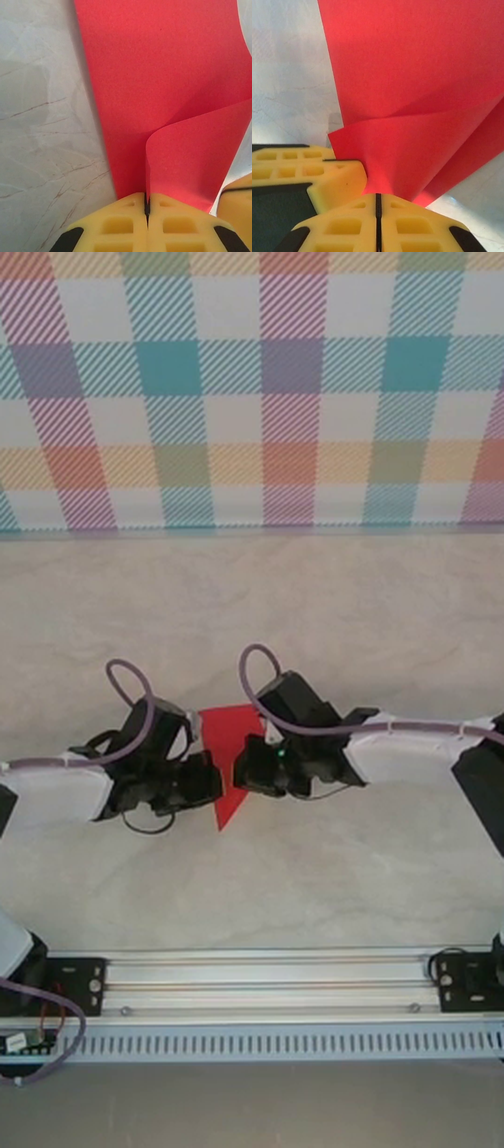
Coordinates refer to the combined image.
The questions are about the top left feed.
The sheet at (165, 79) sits 0.06 metres from the gripper's fingertips.
